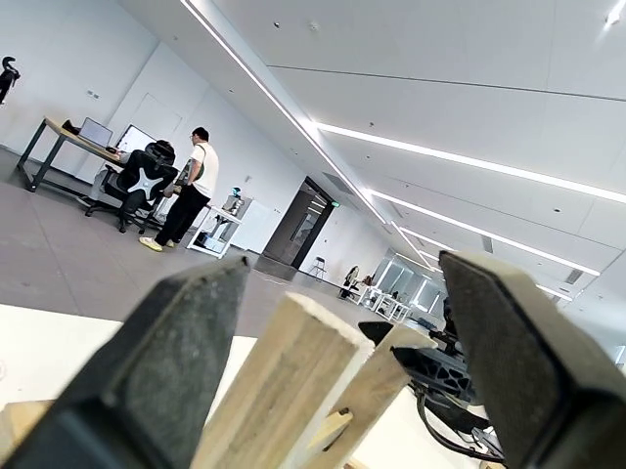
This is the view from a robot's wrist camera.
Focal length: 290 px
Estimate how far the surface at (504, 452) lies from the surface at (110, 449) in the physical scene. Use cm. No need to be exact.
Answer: That's roughly 8 cm.
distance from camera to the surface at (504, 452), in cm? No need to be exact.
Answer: I'd estimate 6 cm.
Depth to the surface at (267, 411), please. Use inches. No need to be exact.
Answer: It's about 4 in away.
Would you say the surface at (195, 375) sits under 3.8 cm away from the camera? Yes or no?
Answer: no
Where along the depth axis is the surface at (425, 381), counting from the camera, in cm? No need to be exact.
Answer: About 26 cm.
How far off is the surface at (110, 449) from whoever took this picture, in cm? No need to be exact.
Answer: I'd estimate 5 cm.
